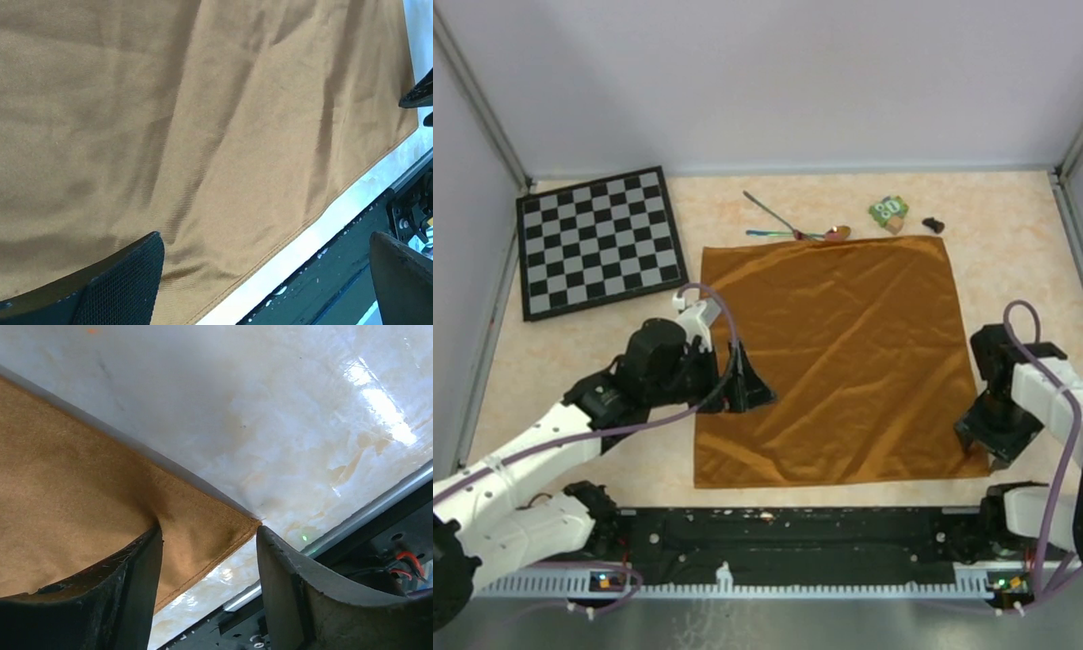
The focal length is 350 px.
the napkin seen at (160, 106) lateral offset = left 7.2 cm
